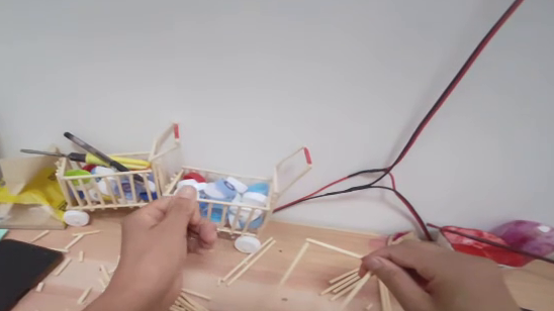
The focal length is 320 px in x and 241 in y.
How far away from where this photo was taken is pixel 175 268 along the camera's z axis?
197mm

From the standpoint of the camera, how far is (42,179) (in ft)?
1.215

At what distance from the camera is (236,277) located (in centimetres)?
33.7

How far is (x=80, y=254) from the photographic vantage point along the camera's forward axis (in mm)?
314

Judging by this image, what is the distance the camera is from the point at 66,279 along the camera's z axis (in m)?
0.274

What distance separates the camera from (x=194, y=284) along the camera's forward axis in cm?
31.0

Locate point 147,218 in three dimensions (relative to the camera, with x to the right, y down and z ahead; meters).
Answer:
(-0.100, 0.061, 0.234)

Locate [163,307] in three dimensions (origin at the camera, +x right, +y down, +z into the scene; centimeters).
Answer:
(-7.6, 13.7, 18.7)

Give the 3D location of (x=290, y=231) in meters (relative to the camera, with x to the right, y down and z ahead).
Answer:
(0.025, 0.151, 0.489)

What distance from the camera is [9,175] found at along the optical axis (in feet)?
1.099

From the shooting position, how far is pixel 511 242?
479 mm

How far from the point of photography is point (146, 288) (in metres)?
0.174
